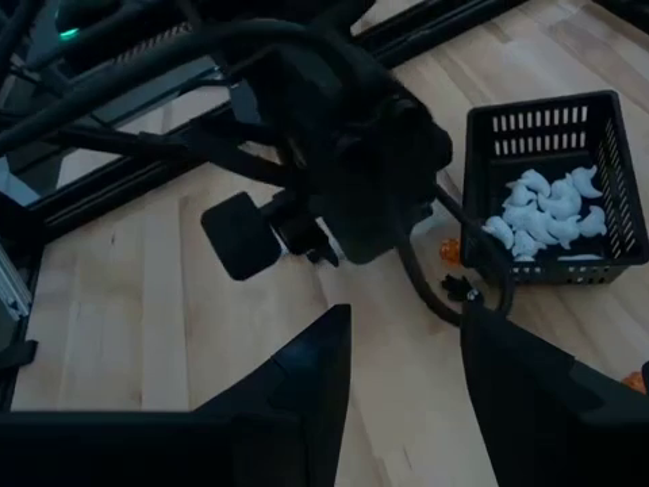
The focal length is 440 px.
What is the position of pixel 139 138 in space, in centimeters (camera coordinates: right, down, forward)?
(-21.1, -12.1, 52.9)

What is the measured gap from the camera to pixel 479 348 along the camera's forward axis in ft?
0.291

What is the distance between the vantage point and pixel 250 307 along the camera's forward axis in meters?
0.407

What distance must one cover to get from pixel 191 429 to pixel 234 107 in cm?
57.1

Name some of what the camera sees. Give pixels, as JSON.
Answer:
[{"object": "black mesh basket", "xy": [544, 115]}]

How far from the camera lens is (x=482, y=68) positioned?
1.544 ft

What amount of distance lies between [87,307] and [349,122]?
42.4 cm

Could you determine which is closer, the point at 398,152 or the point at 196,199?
the point at 398,152

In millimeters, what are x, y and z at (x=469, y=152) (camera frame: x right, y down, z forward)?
(115, -72, 342)

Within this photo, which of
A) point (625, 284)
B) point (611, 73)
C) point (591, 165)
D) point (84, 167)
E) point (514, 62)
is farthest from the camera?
point (84, 167)

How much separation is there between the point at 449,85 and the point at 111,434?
0.500m

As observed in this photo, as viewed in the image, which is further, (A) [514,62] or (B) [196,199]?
(B) [196,199]

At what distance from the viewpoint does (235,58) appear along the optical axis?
0.656 ft

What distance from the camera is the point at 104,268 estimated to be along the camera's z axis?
52.0cm

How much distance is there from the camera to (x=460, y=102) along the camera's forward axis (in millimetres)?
455

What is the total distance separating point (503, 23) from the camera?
1.641 feet

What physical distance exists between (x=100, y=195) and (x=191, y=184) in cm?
12.7

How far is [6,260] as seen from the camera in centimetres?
53.0
